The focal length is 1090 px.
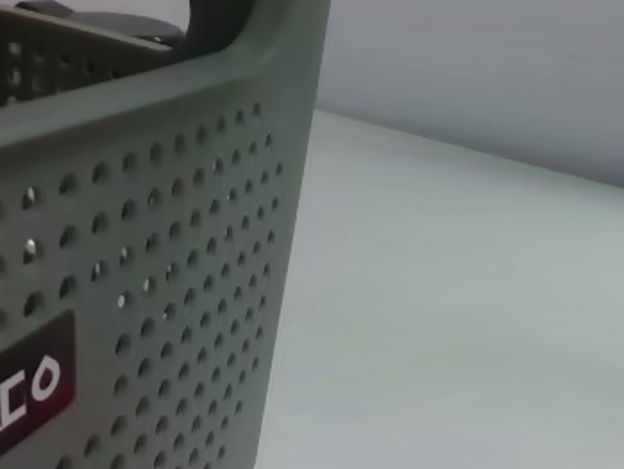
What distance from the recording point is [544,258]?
24.45 inches

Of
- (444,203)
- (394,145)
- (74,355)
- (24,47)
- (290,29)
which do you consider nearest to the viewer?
(74,355)

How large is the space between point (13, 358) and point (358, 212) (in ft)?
1.51

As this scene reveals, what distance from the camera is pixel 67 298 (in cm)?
21.3

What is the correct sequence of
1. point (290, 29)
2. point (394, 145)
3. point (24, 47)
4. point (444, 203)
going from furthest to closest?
1. point (394, 145)
2. point (444, 203)
3. point (24, 47)
4. point (290, 29)

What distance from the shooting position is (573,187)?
763 millimetres

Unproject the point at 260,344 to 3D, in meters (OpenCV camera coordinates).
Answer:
(-0.016, 0.033, 0.325)

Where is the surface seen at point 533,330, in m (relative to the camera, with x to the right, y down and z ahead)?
(0.108, 0.047, 0.524)

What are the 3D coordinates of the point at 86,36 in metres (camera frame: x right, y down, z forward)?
(-0.077, -0.067, 0.388)

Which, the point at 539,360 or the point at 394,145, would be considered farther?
the point at 394,145

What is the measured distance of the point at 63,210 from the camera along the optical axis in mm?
205

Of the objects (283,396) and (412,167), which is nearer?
(283,396)

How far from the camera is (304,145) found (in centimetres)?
32.0

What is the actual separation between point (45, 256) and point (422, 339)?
314mm

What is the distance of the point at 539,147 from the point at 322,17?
548 mm

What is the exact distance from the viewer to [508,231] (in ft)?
2.16

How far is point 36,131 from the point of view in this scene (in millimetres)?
180

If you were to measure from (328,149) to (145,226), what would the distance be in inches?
21.36

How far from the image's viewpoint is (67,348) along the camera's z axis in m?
0.22

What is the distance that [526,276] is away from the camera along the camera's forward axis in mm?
590

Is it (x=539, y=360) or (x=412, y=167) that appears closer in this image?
(x=539, y=360)

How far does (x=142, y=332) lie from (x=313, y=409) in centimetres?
18.5
